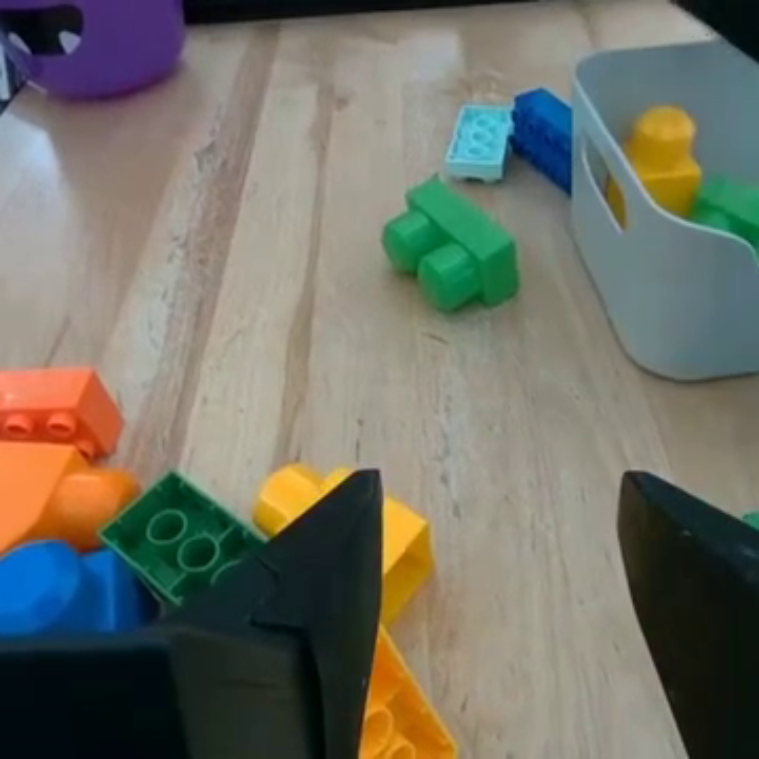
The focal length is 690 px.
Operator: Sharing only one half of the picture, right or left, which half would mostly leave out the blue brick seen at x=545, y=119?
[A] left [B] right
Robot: A
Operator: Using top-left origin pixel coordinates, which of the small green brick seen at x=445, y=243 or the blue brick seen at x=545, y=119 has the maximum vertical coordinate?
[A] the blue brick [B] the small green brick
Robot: B
